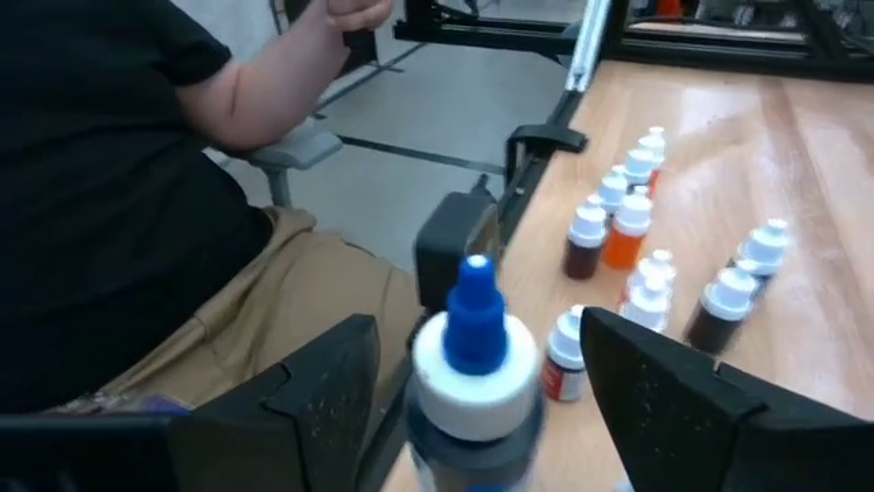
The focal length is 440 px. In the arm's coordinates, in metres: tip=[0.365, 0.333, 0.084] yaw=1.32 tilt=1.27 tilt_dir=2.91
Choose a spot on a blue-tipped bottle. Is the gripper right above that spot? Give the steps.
Blue-tipped bottle: at (474, 366)
Going straight down, the gripper lands at: (486, 489)
Gap right in the image ≈ -0.002 m
Gap up in the image ≈ -0.019 m (measured parallel to the ground, though from here the point appears above the landing spot)
Image right, in the arm's axes = (cos(yaw), sin(yaw)) = (cos(1.32), sin(1.32)) = (0.248, 0.969)
Image up, in the arm's axes = (-sin(yaw), cos(yaw)) = (-0.969, 0.248)
Move = gap right * image right + gap up * image up = -0.002 * (0.248, 0.969) + (-0.019) * (-0.969, 0.248) = (0.018, -0.007) m
New position = tip + move = (0.365, 0.333) + (0.018, -0.007) = (0.383, 0.326) m
Distance to move = sqrt(0.018^2 + (-0.007)^2) = 0.019 m
Lined up (within 0.02 m)? 0.019 < 0.02, so yes
